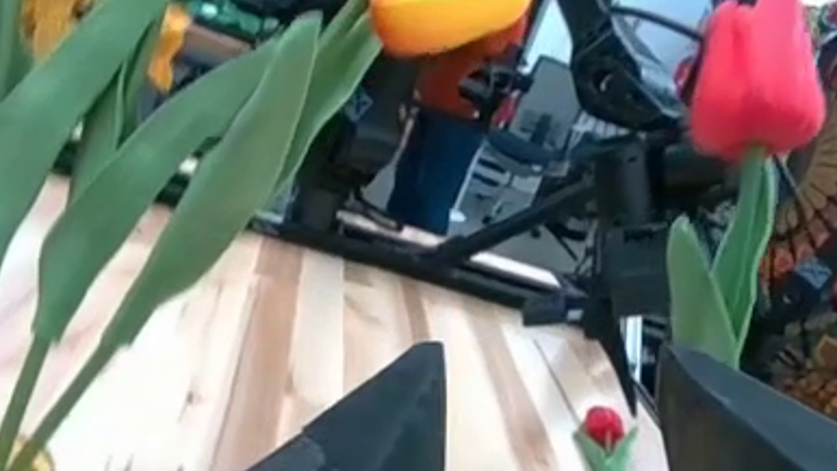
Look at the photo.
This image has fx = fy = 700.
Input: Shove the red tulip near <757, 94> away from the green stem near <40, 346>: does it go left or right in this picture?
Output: right
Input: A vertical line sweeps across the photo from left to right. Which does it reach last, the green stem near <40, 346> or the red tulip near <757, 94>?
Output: the red tulip
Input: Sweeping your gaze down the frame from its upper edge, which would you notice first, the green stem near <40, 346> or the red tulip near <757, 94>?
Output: the red tulip
